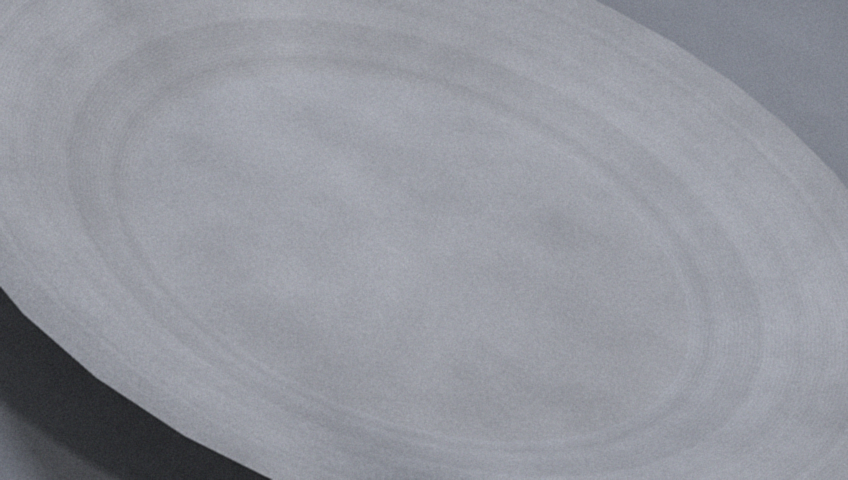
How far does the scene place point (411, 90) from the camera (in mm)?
484

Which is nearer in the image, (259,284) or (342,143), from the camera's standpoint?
(259,284)

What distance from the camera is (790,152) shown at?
48.4 centimetres

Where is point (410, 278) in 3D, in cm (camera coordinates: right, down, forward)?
(-0.3, 0.8, 42.3)

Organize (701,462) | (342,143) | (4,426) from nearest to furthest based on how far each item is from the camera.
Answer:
(4,426), (701,462), (342,143)

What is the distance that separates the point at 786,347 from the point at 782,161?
0.07 metres

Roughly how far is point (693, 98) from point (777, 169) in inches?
1.17

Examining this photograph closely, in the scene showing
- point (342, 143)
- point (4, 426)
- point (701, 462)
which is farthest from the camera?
point (342, 143)

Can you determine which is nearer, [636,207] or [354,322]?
[354,322]

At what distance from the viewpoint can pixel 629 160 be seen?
483mm

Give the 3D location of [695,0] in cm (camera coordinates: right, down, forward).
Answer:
(7.8, -6.8, 58.2)

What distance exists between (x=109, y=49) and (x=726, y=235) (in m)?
0.14

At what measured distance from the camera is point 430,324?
1.353ft

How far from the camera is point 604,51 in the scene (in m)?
0.50

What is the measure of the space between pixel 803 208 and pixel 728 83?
0.148 ft

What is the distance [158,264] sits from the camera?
0.40 m

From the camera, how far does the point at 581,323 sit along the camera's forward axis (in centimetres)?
42.9

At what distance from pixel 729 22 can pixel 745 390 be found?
0.605 feet

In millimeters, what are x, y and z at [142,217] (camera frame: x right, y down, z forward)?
(-57, -5, 411)

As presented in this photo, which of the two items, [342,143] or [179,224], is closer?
[179,224]

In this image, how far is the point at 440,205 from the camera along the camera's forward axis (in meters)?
0.45

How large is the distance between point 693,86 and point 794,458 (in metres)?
0.13

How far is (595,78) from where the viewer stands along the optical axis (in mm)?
498
